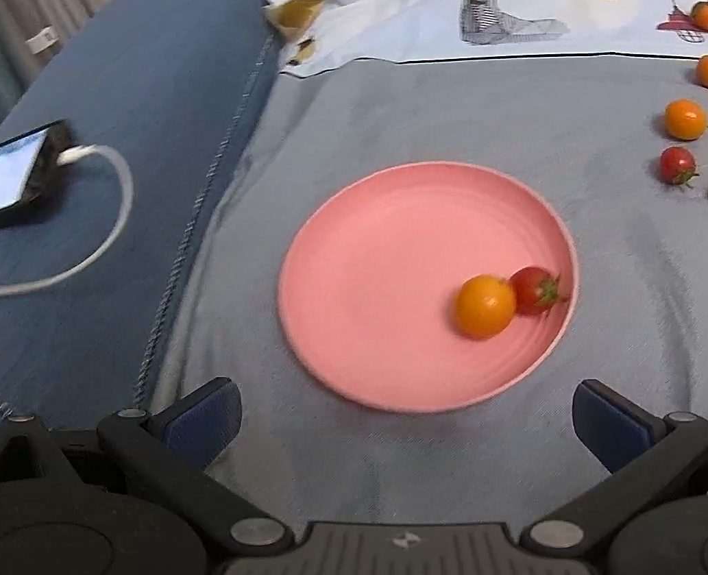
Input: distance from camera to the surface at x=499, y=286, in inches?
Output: 12in
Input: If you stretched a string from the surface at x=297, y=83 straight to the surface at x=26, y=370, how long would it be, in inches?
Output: 16in
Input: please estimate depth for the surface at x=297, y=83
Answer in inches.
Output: 21in
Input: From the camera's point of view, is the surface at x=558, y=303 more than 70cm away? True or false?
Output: false
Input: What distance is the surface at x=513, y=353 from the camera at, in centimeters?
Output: 30cm
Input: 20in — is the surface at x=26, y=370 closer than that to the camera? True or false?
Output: true
